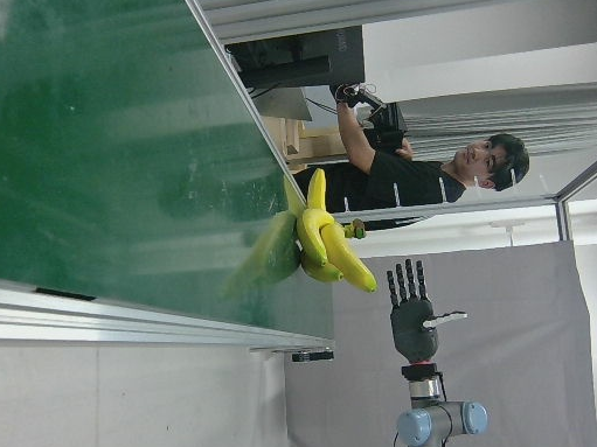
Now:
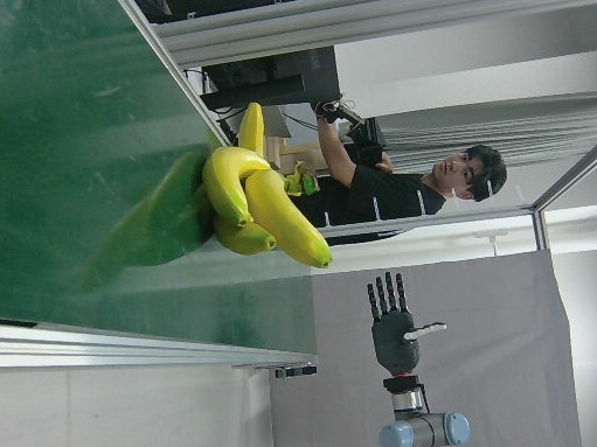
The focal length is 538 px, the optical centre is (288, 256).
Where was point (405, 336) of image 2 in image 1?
[425, 324]
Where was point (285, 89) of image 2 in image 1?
[311, 70]
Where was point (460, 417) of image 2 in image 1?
[479, 406]
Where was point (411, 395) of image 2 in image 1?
[429, 383]
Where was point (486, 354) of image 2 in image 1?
[504, 344]
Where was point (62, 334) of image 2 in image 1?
[111, 309]
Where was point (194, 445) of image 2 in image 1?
[214, 425]
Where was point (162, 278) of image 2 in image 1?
[200, 257]
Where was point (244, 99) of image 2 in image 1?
[270, 80]
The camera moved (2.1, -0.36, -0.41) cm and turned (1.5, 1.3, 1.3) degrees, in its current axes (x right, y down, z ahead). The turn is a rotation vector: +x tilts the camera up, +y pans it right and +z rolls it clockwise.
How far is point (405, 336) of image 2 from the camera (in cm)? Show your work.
Match in image 1: (425, 324)
Lens distortion: small
Corrected for the turn = (425, 324) rotated by (-1.5, -1.3, -1.3) degrees = (414, 335)
Disparity in x = 414 - 405 = 9 px, too small to triangulate
Depth by eye ≈ 137.0 cm
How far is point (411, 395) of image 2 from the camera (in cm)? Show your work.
Match in image 1: (429, 383)
Lens distortion: small
Corrected for the turn = (429, 383) rotated by (-1.5, -1.3, -1.3) degrees = (420, 394)
Disparity in x = 420 - 411 = 9 px, too small to triangulate
Depth by eye ≈ 133.1 cm
